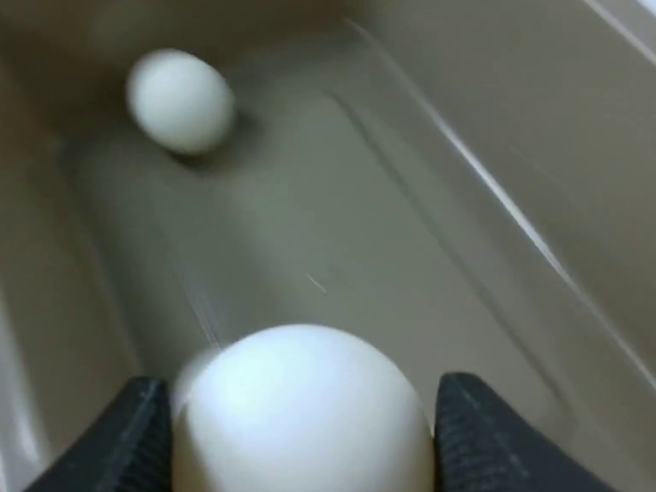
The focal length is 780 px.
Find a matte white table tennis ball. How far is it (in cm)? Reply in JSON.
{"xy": [299, 433], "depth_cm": 10.0}
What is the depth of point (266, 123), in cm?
34.6
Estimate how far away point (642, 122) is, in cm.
23.6
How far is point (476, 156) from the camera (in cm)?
32.8
